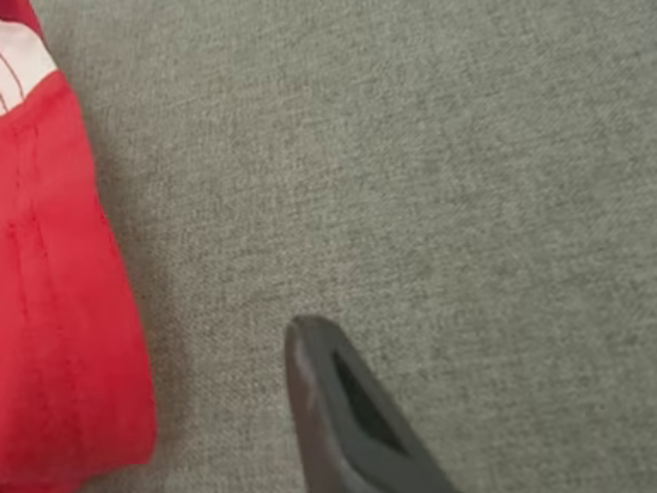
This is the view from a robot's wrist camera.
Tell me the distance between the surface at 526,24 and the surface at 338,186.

~4.6 cm

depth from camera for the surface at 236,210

~14.5 cm

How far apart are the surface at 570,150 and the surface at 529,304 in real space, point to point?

~2.8 cm

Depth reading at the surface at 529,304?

~12.7 cm

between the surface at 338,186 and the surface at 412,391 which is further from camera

the surface at 338,186

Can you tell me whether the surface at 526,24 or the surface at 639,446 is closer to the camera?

the surface at 639,446

